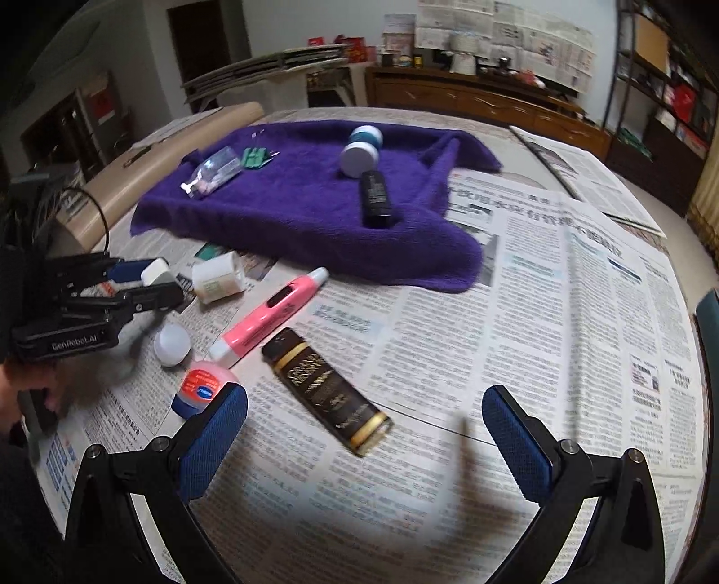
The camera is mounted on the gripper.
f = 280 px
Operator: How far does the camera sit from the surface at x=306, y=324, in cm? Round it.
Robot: The surface at x=306, y=324 sits 16 centimeters from the camera.
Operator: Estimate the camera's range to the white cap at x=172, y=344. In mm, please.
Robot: Along the camera's viewing axis, the white cap at x=172, y=344 is 135 millimeters out.
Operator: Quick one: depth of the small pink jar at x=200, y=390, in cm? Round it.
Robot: The small pink jar at x=200, y=390 is at a depth of 12 centimeters.
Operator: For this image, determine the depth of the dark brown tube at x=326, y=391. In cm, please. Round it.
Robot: The range from the camera to the dark brown tube at x=326, y=391 is 13 centimeters.
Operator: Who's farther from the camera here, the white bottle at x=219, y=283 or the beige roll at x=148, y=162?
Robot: In terms of distance to the camera, between the white bottle at x=219, y=283 and the beige roll at x=148, y=162 the larger belongs to the beige roll.
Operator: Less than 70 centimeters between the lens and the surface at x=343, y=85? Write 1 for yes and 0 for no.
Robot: 0
